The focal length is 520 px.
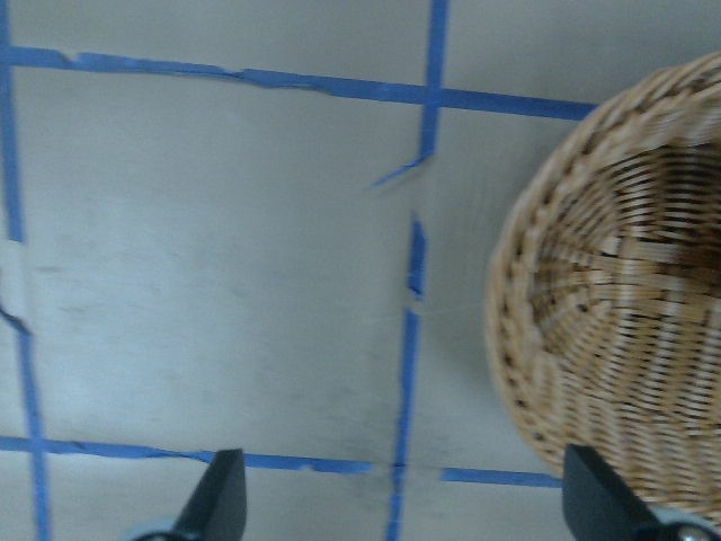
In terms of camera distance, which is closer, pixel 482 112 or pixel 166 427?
pixel 482 112

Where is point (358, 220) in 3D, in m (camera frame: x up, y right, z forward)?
(0.027, -0.005, 0.304)

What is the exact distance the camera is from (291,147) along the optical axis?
294 millimetres

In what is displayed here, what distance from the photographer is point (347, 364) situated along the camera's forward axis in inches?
12.81

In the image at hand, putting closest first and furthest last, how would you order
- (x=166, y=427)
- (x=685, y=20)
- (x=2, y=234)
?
1. (x=685, y=20)
2. (x=2, y=234)
3. (x=166, y=427)

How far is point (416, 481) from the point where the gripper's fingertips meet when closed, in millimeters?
205

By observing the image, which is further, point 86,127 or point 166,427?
point 166,427

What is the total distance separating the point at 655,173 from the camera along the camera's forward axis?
0.295 m

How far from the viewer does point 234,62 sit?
0.283 m

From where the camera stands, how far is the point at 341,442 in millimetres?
338

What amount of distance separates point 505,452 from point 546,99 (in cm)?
22.2

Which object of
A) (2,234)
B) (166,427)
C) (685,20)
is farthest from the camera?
(166,427)

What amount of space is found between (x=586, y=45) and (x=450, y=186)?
10.5cm

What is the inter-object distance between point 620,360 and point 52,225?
35.0 cm

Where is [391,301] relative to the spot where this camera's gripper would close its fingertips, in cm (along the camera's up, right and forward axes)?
(3.9, 0.4, 15.7)

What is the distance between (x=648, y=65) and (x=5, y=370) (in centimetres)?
42.1

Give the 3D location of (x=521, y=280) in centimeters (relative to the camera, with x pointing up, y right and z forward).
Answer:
(-0.6, 7.3, 24.9)

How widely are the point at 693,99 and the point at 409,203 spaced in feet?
0.478

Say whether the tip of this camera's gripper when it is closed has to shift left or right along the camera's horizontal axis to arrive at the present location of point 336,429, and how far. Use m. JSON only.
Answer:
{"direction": "left", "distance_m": 0.031}

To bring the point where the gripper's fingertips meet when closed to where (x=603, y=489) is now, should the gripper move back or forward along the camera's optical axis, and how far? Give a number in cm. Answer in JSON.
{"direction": "back", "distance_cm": 3.9}

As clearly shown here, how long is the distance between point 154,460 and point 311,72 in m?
0.262

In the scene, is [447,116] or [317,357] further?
[317,357]

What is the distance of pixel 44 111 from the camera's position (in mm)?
287

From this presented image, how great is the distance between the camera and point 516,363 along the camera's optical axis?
0.853 ft

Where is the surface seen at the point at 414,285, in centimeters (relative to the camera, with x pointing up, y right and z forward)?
(-1.1, 2.8, 31.4)

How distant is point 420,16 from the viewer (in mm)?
280

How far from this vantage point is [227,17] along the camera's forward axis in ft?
0.913
